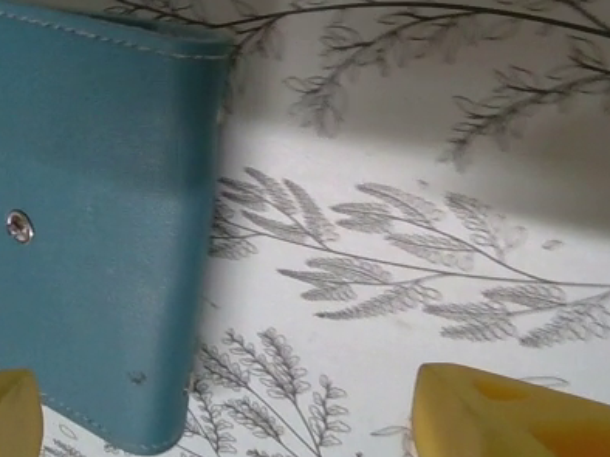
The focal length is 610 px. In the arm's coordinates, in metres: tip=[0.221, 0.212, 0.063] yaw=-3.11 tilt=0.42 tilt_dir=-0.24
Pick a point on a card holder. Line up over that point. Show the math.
Card holder: at (79, 129)
Spot straight below the gripper: (313, 249)
Gap right in the picture: about -0.046 m
Gap up in the picture: about 0.029 m
Picture right, in the arm's axes = (cos(yaw), sin(yaw)) = (cos(-3.11), sin(-3.11)) = (-1.000, -0.032)
Picture up, in the arm's axes = (-sin(yaw), cos(yaw)) = (0.032, -1.000)
Move = gap right * picture right + gap up * picture up = -0.046 * (-1.000, -0.032) + 0.029 * (0.032, -1.000) = (0.047, -0.028) m
Goal = tip + move = (0.221, 0.212) + (0.047, -0.028) = (0.268, 0.184) m
Length of the move = sqrt(0.047^2 + (-0.028)^2) = 0.055 m
Lined up before the move (within 0.02 m)? 0.055 >= 0.02, so no
